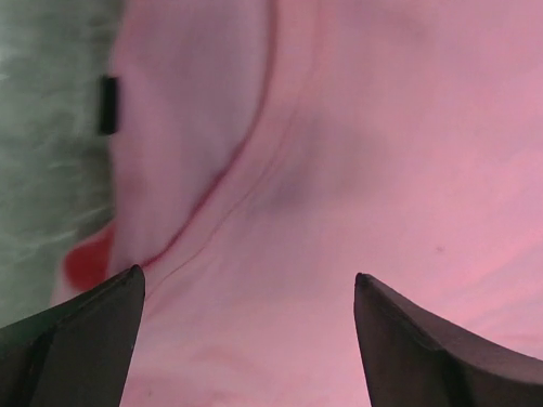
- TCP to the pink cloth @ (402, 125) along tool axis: 3 inches
